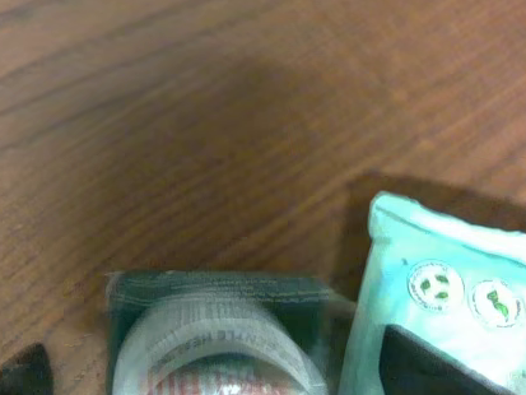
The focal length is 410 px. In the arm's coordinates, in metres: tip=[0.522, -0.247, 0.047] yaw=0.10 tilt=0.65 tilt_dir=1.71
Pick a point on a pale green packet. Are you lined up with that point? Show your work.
Pale green packet: pixel (504, 298)
Going straight down, the gripper lands at: (206, 351)
Error right in the image ≈ 0.083 m
Error up in the image ≈ 0.018 m
Image right, in the arm's axes = (cos(yaw), sin(yaw)) = (cos(0.10), sin(0.10)) = (0.995, 0.100)
Image up, in the arm's axes = (-sin(yaw), cos(yaw)) = (-0.100, 0.995)
Move = error right × image right + error up × image up = 0.083 × (0.995, 0.100) + 0.018 × (-0.100, 0.995) = (0.081, 0.026) m
Target = tip + move = (0.522, -0.247) + (0.081, 0.026) = (0.603, -0.221) m
Length of the move = √(0.081² + 0.026²) = 0.085 m
Lined up (within 0.02 m)? 0.085 ≥ 0.02, so no
